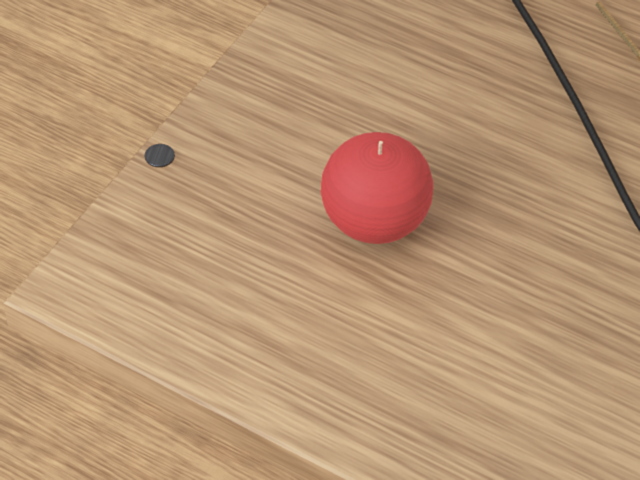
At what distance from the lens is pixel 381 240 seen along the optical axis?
106.6 centimetres

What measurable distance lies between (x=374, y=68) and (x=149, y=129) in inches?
34.27

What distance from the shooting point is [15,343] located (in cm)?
182.2

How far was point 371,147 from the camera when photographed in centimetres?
105.5

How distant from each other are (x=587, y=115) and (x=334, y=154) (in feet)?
0.68

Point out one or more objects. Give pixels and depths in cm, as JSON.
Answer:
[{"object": "coin", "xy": [159, 155], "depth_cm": 113.4}]

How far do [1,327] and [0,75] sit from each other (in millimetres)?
396

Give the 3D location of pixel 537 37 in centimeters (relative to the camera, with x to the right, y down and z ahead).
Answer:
(16.1, -15.0, 121.4)

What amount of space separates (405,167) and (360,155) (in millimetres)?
30

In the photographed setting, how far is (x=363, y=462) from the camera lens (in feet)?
3.24

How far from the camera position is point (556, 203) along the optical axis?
1119 millimetres

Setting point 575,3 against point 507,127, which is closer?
point 507,127

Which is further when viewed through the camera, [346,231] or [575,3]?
[575,3]

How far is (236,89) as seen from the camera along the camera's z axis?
1179 mm

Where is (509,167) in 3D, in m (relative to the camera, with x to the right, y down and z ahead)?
(0.132, -0.051, 1.139)

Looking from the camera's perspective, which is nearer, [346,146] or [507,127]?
[346,146]

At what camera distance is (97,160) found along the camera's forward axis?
199.5 centimetres

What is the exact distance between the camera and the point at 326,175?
41.91 inches
